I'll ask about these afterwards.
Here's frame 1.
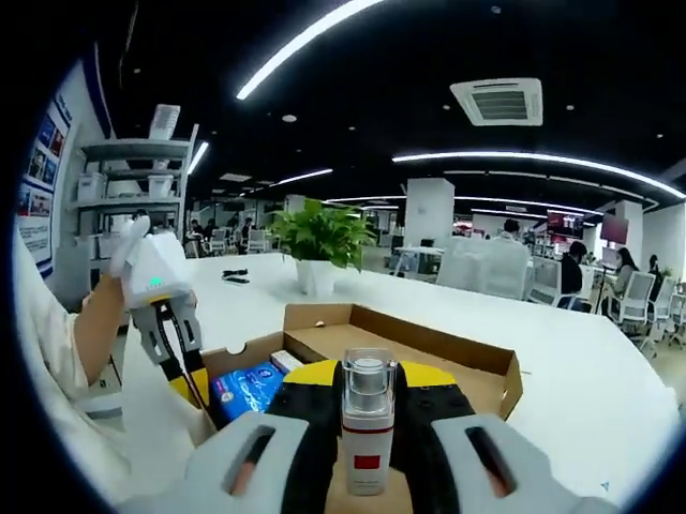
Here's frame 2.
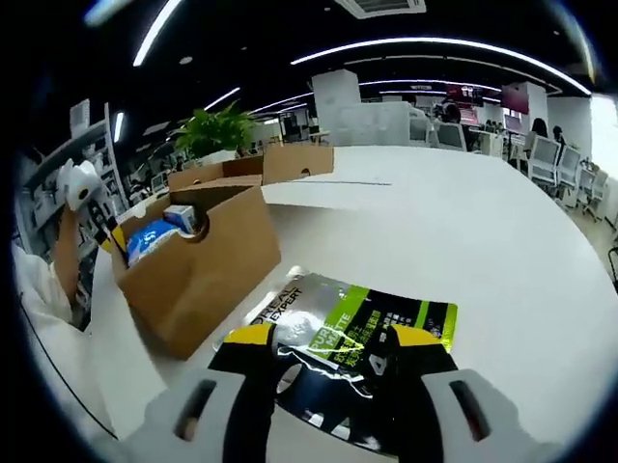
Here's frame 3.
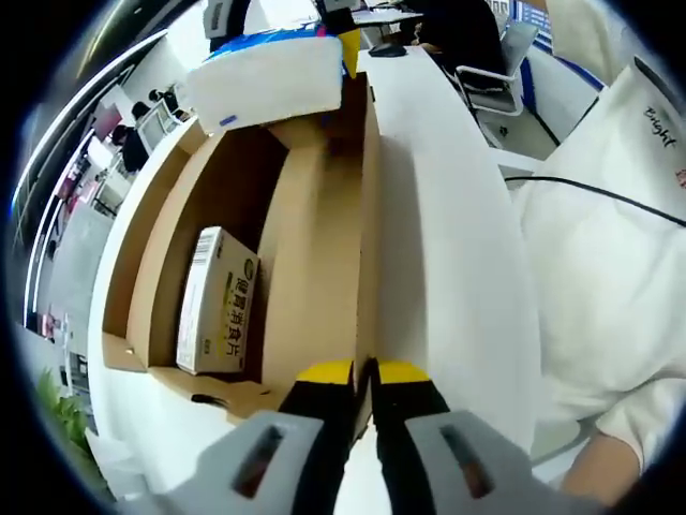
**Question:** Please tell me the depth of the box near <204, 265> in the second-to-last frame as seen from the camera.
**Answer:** The box near <204, 265> in the second-to-last frame sits about 138 mm away.

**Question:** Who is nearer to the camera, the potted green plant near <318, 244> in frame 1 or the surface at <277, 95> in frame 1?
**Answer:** The potted green plant near <318, 244> in frame 1 sits closer.

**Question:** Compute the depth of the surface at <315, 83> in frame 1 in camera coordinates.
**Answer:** Estimated at 1994 mm.

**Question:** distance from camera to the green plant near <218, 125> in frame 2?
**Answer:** About 631 mm from the camera.

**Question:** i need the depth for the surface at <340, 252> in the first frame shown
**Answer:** The surface at <340, 252> in the first frame shown sits about 753 mm away.

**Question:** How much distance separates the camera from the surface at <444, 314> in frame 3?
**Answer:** The depth is 173 mm.

